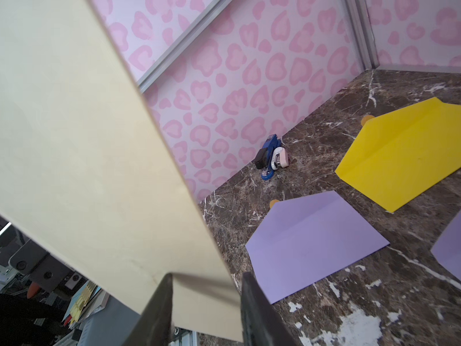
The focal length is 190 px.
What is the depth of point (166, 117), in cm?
62.2
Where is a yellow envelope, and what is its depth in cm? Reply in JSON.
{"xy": [412, 146], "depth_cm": 35.5}
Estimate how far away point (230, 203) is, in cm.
59.6
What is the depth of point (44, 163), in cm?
6.1
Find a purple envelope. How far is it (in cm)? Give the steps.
Position in the image: (312, 236)
Endpoints: (252, 264), (356, 212)
Size in the image = √((356 - 252)² + (264 - 212)²) = 116 px
Real size ≈ 21.9 cm
Depth = focal length × real size / size in the image = 190 × 21.9 / 116 = 35.9 cm
